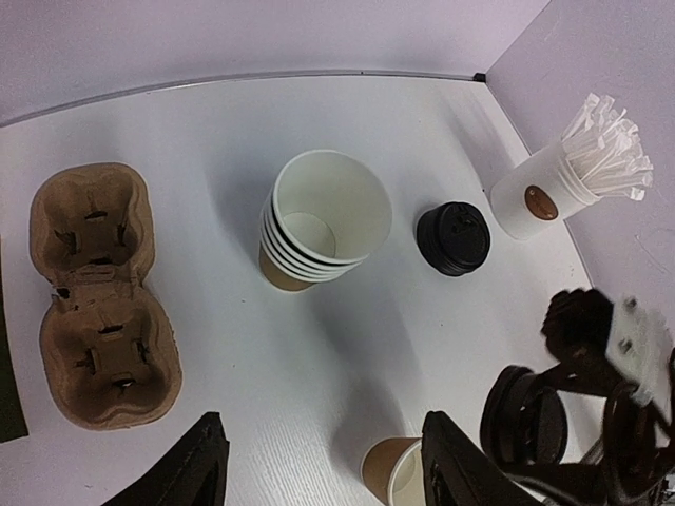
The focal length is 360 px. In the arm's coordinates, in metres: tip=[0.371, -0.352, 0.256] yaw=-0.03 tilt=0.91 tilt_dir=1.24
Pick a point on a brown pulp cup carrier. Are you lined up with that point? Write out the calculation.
Brown pulp cup carrier: at (107, 334)
Where the gripper would land if lowered vertically: (234, 403)
Gap right in the image ≈ -0.117 m
Gap up in the image ≈ 0.046 m
Image right, in the arm's axes = (cos(yaw), sin(yaw)) = (cos(-0.03), sin(-0.03)) = (1.000, -0.030)
Image up, in the arm's axes = (-sin(yaw), cos(yaw)) = (0.030, 1.000)
Move = gap right × image right + gap up × image up = -0.117 × (1.000, -0.030) + 0.046 × (0.030, 1.000) = (-0.116, 0.050) m
New position = tip + move = (0.371, -0.352) + (-0.116, 0.050) = (0.255, -0.302) m
Length of the move = √((-0.116)² + 0.050²) = 0.126 m
Lined up (within 0.02 m)? 0.126 ≥ 0.02, so no
